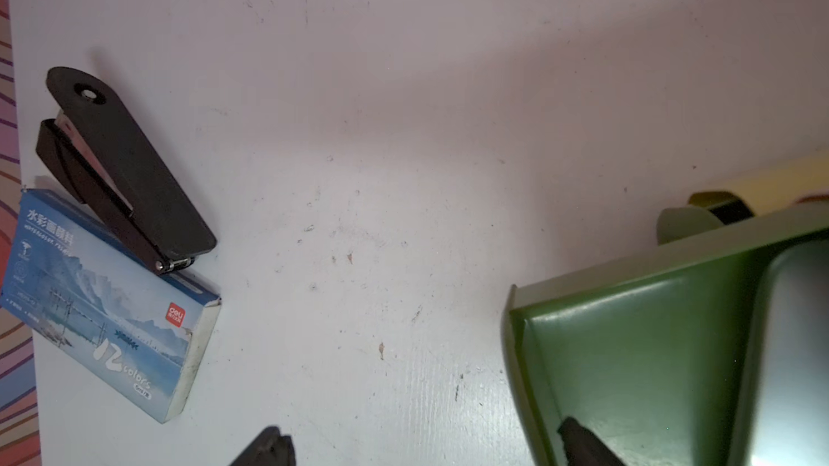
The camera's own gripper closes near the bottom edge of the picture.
Operator: Before grasping the blue paint box at (111, 302), does the gripper need to go left?
Robot: Yes.
Operator: Is the black stapler at (123, 170) right of the gripper or left of it?
Robot: left
Operator: tell me up or down in the wrist image to point at the black stapler at (123, 170)
Robot: up
